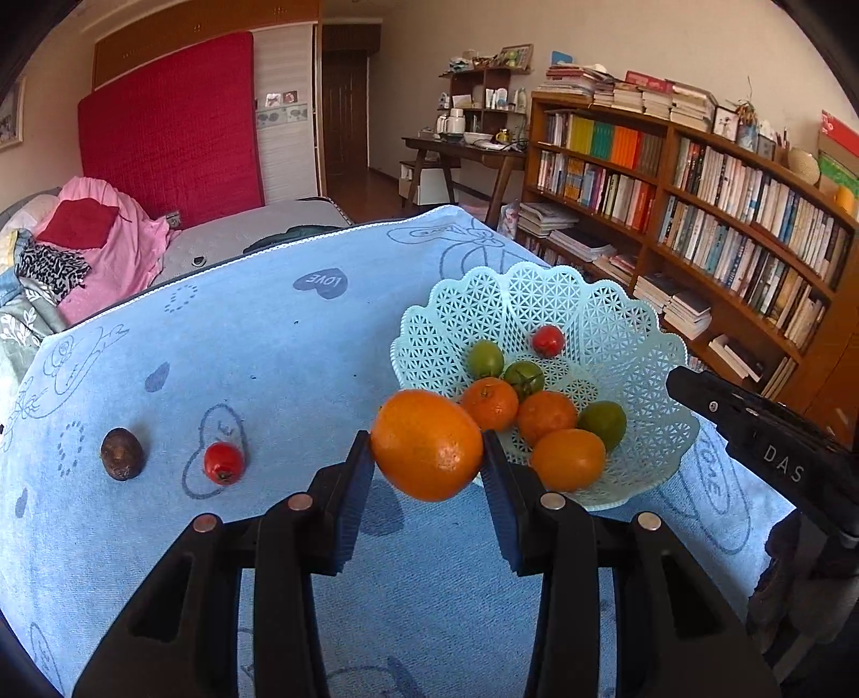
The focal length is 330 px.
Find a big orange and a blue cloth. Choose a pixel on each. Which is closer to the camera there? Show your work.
Big orange: pixel (424, 442), depth: about 10.3 cm
Blue cloth: pixel (263, 352), depth: about 27.9 cm
Comparison: 10.3 < 27.9
Answer: big orange
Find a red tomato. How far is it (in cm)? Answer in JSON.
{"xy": [547, 340], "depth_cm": 26.0}
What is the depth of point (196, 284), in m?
0.39
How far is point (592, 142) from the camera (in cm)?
119.5
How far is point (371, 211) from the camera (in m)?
2.95
